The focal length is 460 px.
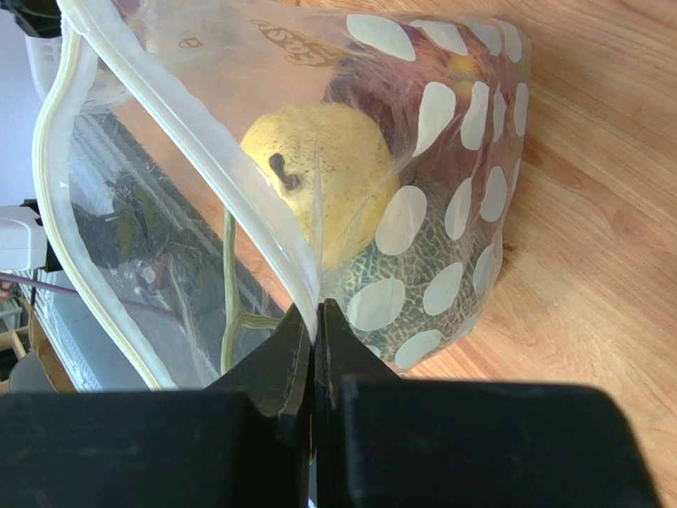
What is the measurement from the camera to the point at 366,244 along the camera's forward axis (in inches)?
6.99

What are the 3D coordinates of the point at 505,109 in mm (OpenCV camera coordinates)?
(88, -77, 244)

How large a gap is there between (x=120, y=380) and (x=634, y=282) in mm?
785

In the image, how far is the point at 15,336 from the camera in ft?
11.937

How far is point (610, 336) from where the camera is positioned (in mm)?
289

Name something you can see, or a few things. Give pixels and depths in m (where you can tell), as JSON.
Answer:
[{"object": "ribbed green squash ball", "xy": [419, 286], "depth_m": 0.210}, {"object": "zipper", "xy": [189, 140]}]

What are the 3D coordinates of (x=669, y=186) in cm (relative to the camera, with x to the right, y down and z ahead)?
(18.0, -3.7, 25.6)

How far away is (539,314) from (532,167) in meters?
0.098

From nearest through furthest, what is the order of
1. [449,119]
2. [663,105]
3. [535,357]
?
[449,119]
[663,105]
[535,357]

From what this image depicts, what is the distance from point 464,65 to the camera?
207mm

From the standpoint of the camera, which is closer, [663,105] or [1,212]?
[663,105]

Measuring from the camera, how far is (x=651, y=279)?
270 mm

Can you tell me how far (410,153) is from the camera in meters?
0.185

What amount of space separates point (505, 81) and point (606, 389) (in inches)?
7.96

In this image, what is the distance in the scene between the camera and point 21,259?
0.446 meters

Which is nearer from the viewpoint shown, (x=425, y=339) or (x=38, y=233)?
(x=425, y=339)

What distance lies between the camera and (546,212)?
297 mm

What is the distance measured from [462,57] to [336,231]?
0.108 m
